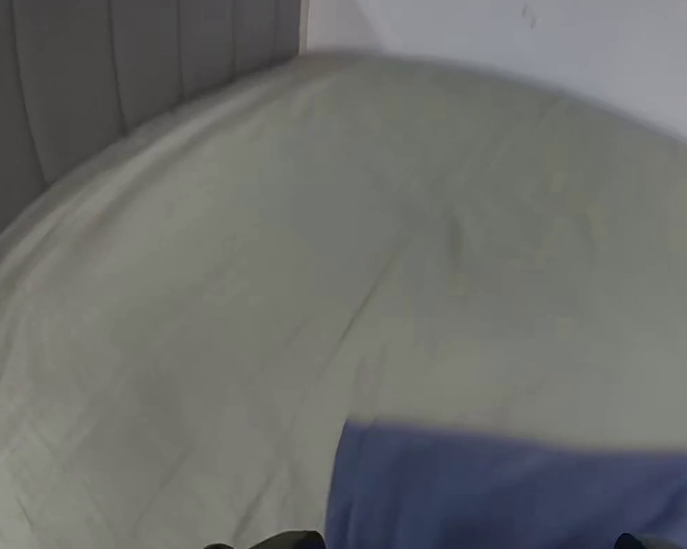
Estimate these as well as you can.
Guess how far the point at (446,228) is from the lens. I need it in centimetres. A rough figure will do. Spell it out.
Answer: thirty-two centimetres
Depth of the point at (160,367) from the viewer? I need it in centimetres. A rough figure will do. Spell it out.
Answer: twenty-three centimetres
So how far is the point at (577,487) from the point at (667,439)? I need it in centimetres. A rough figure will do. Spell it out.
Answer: eight centimetres
